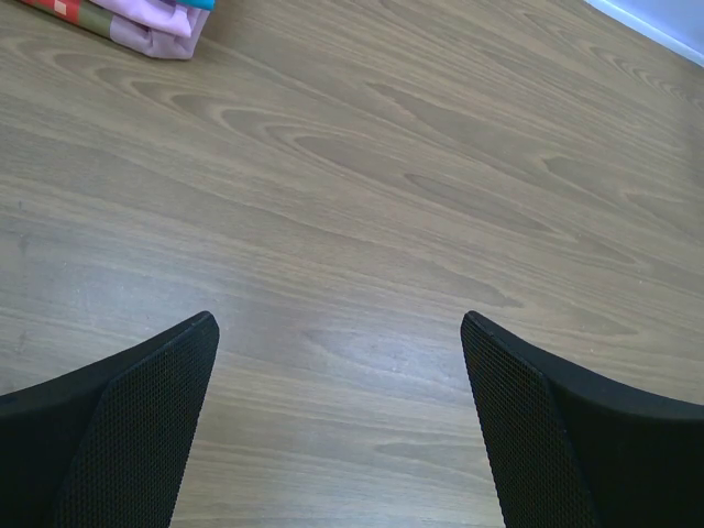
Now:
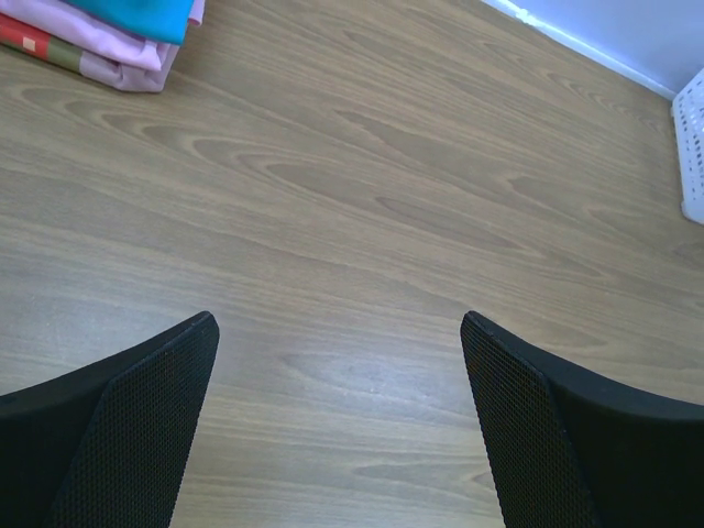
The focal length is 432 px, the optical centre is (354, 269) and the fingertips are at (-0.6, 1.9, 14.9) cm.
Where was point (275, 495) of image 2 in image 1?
[295, 467]
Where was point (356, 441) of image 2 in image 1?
[377, 419]
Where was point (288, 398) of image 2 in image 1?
[310, 373]
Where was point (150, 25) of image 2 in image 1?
out of view
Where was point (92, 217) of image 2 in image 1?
[122, 185]
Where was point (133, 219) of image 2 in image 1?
[161, 189]
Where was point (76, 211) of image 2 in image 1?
[106, 179]
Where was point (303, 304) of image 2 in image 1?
[328, 280]
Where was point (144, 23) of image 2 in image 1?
out of view
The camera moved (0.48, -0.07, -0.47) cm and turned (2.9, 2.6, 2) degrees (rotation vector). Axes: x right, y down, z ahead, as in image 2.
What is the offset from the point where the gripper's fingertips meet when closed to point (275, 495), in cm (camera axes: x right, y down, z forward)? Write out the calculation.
Match in image 1: (295, 467)
Lens distortion: small
Without the rotation = (295, 467) rotated by (-2.9, -2.6, -2) degrees = (281, 498)
Disparity in x = 281 - 275 = 6 px, too small to triangulate
Estimated depth ≈ 27.7 cm
Right of the camera ≈ -5.1 cm
Down from the camera ≈ 14.7 cm
From the fingertips = (right, down, depth) - fingertips = (-5.1, 14.7, 27.7) - (-0.6, 1.9, 14.9) = (-4.5, 12.8, 12.8) cm
If I closed now, would that point be between the fingertips? no
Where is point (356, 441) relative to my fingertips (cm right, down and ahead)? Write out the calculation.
Match in image 1: (377, 419)
Lens distortion: small
Without the rotation = (377, 419) rotated by (-2.9, -2.6, -2) degrees = (363, 443)
Disparity in x = 363 - 356 = 7 px, too small to triangulate
Estimated depth ≈ 30.6 cm
Right of the camera = (x - centre x) · depth / focal length = (356 - 354) · 30.6 / 432 = 0.1 cm
Down from the camera = (y - centre y) · depth / focal length = (441 - 269) · 30.6 / 432 = 12.2 cm
From the fingertips = (right, down, depth) - fingertips = (0.1, 12.2, 30.6) - (-0.6, 1.9, 14.9) = (0.7, 10.3, 15.7) cm
If I closed now, would that point be between the fingertips? no
